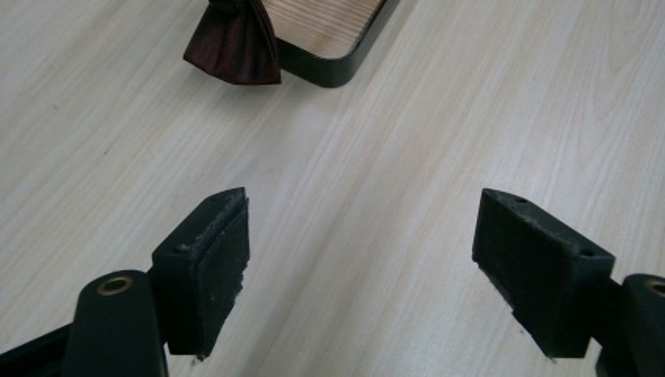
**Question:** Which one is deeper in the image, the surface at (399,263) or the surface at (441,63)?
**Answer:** Of the surface at (441,63) and the surface at (399,263), the more remote from the camera is the surface at (441,63).

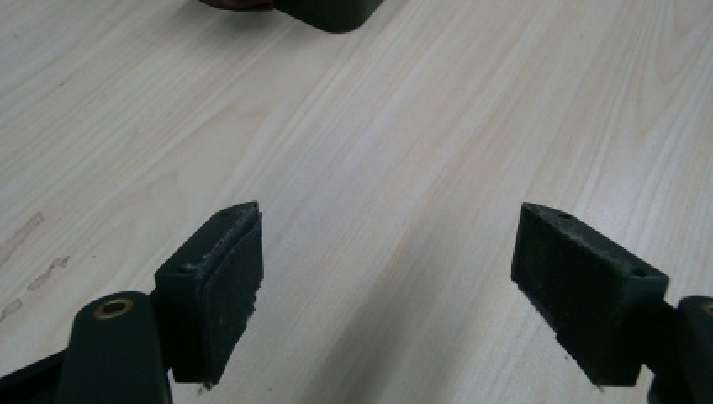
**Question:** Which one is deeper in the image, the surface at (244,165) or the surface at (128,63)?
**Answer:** Of the surface at (128,63) and the surface at (244,165), the more remote from the camera is the surface at (128,63).

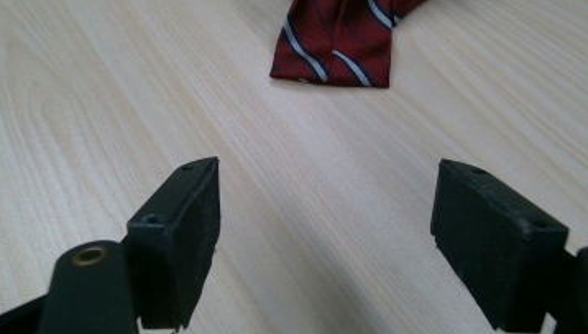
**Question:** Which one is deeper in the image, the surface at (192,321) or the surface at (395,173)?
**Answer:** Of the surface at (395,173) and the surface at (192,321), the more remote from the camera is the surface at (395,173).

